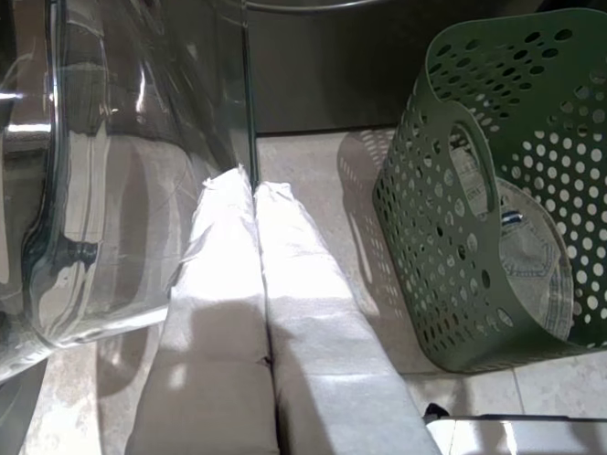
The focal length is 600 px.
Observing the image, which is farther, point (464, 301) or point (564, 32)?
point (564, 32)

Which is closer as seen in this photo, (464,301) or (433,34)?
(464,301)

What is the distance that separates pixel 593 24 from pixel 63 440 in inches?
32.75

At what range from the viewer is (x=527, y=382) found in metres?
0.891

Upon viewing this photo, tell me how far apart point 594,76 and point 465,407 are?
459mm

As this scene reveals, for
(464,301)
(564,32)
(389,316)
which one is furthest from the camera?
(389,316)

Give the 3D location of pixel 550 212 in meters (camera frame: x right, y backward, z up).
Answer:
(0.346, -0.919, 0.022)

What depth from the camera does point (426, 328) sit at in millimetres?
826

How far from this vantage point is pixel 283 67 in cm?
80.8

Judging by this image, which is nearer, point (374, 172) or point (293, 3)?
point (293, 3)

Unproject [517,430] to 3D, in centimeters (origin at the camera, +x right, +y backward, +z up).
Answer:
(19.7, -60.0, -19.1)

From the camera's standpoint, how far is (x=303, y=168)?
959 mm

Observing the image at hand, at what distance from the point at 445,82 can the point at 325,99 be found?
0.177 meters

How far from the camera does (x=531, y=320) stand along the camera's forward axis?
0.589 metres

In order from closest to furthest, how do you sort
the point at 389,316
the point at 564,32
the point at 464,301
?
the point at 464,301 → the point at 564,32 → the point at 389,316

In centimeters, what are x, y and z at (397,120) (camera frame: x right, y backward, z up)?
(14.4, -98.3, 17.2)

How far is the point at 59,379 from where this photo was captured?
0.752 metres

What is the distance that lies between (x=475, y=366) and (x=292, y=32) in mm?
469

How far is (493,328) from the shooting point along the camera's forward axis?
65.0 centimetres

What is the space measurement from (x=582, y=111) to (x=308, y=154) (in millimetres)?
376

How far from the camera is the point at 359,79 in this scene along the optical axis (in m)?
0.870

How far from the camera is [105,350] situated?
779 mm

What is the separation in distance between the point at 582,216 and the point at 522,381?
24.0 centimetres
